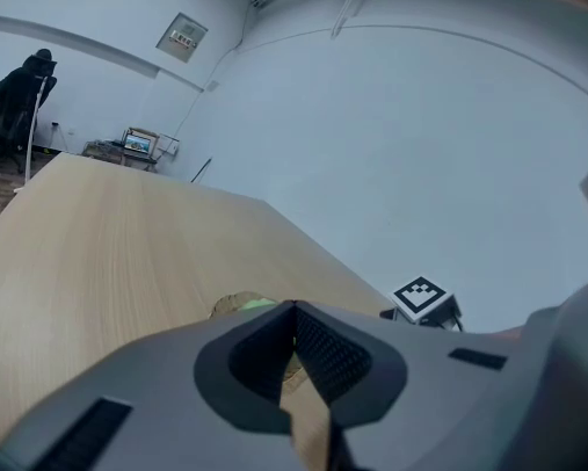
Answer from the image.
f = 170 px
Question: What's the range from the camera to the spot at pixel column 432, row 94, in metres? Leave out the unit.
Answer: 0.528

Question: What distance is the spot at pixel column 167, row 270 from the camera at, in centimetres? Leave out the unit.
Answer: 27.2

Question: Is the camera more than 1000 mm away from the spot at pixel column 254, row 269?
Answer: No

